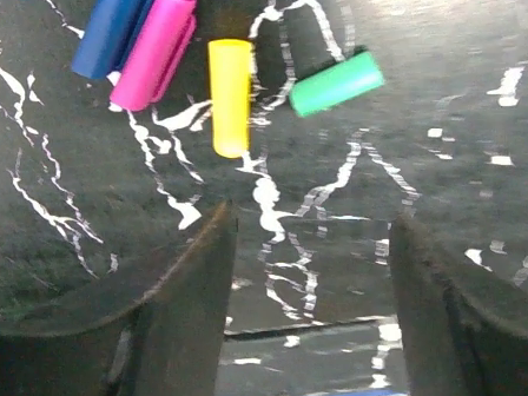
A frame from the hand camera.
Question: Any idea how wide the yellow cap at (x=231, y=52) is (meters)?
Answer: 0.012 meters

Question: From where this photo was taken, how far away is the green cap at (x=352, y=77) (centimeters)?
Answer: 17.1 centimeters

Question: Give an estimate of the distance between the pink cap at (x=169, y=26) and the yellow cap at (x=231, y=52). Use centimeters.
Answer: 2.0 centimeters

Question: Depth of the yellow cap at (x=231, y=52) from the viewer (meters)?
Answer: 0.155 meters

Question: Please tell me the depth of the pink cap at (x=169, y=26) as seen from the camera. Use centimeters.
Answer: 15.1 centimeters

